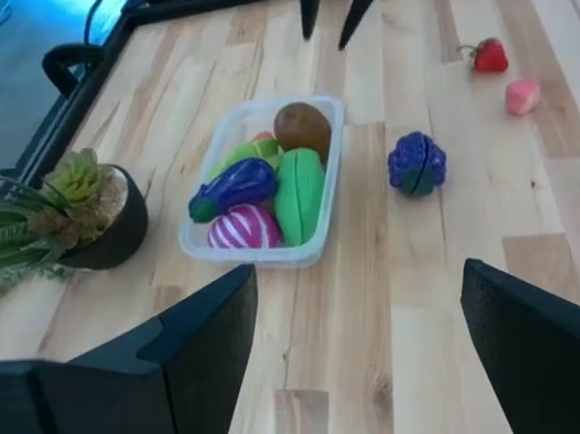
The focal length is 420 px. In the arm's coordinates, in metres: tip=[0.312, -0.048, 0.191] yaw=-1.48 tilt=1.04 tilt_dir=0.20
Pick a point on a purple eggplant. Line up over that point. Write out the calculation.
Purple eggplant: at (244, 185)
Spot straight below the gripper: below the picture
Offset right in the picture ≈ -0.094 m
Offset up in the picture ≈ 0.168 m
Picture right, in the arm's axes = (cos(yaw), sin(yaw)) = (cos(-1.48), sin(-1.48)) = (0.091, -0.996)
Picture up, in the arm's axes = (-sin(yaw), cos(yaw)) = (0.996, 0.091)
Move = offset right * picture right + offset up * picture up = -0.094 * (0.091, -0.996) + 0.168 * (0.996, 0.091) = (0.159, 0.109) m
New position = tip + move = (0.312, -0.048) + (0.159, 0.109) = (0.471, 0.061) m
Distance to move = sqrt(0.159^2 + 0.109^2) = 0.193 m
Lined up already (within 0.02 m)? 0.193 >= 0.02, so no
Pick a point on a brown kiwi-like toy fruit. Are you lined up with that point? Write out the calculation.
Brown kiwi-like toy fruit: at (302, 123)
Spot straight below the gripper: below the picture
Offset right in the picture ≈ -0.049 m
Offset up in the picture ≈ 0.233 m
Picture right, in the arm's axes = (cos(yaw), sin(yaw)) = (cos(-1.48), sin(-1.48)) = (0.091, -0.996)
Picture up, in the arm's axes = (-sin(yaw), cos(yaw)) = (0.996, 0.091)
Move = offset right * picture right + offset up * picture up = -0.049 * (0.091, -0.996) + 0.233 * (0.996, 0.091) = (0.228, 0.070) m
New position = tip + move = (0.312, -0.048) + (0.228, 0.070) = (0.540, 0.022) m
Distance to move = sqrt(0.228^2 + 0.070^2) = 0.239 m
Lined up (within 0.02 m)? 0.239 >= 0.02, so no
